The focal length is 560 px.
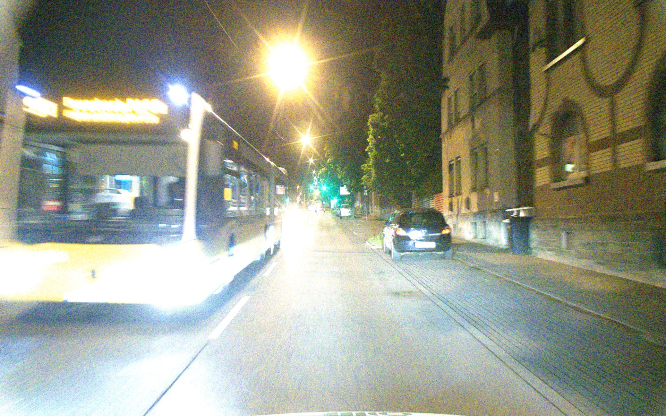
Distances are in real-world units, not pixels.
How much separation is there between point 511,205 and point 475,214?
3.19 m

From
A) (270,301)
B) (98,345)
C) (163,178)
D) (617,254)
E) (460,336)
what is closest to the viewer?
(98,345)

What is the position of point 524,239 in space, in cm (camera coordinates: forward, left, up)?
(1627, -541, -95)

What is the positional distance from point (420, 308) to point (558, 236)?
7129mm

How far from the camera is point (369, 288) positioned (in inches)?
434

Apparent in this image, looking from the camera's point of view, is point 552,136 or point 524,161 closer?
point 552,136

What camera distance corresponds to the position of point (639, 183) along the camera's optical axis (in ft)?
35.5

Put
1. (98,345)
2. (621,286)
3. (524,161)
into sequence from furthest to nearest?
(524,161), (621,286), (98,345)

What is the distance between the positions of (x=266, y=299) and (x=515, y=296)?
426 cm

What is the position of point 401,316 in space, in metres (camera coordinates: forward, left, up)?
(8.06, -0.91, -1.53)

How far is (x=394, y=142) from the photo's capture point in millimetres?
21815

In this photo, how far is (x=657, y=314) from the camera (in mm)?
7574

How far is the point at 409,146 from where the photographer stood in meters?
21.8

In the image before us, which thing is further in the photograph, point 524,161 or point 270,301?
point 524,161

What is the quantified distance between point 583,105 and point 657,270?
4.39 m

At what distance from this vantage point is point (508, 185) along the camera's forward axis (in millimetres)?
18972

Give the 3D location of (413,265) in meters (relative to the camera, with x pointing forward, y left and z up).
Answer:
(15.14, -2.04, -1.55)

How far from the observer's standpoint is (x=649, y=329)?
6.72 m

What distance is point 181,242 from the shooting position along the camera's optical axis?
24.7ft

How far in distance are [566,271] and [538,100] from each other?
556cm

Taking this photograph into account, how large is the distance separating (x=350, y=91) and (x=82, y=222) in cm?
4903

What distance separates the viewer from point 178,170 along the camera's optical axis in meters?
7.78

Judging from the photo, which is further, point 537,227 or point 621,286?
point 537,227
